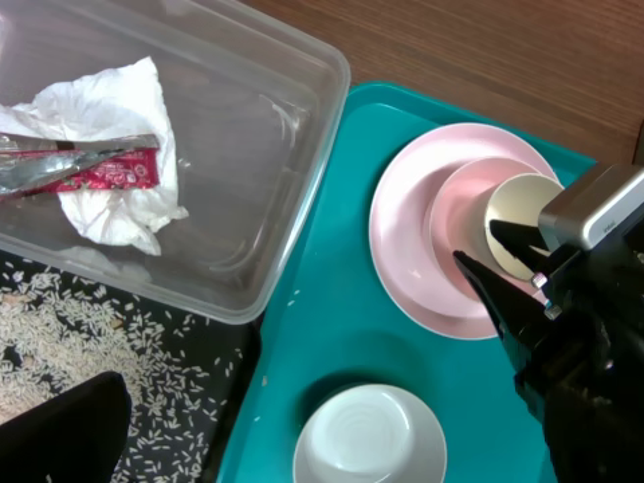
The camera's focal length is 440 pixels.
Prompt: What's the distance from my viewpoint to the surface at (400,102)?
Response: 37.9 centimeters

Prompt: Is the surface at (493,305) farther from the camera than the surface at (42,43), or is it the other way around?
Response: the surface at (42,43)

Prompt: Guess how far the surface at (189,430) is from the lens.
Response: 35.9 centimeters

